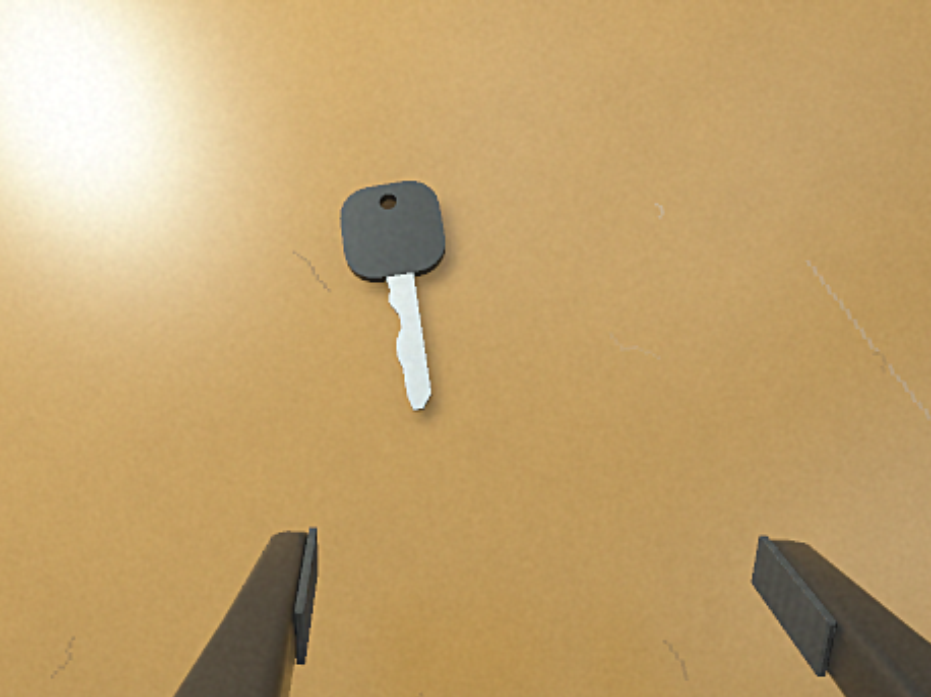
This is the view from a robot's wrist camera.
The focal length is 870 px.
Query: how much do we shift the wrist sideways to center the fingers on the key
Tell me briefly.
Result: 1.6 centimetres to the left, more or less.
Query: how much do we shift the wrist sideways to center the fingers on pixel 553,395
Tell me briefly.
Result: 1.7 centimetres to the right, more or less.
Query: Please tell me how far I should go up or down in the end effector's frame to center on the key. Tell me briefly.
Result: About 1.6 centimetres up.
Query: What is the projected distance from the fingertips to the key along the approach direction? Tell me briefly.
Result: Approx. 9.6 centimetres.
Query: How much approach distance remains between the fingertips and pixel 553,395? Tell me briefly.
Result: Approximately 7.7 centimetres.
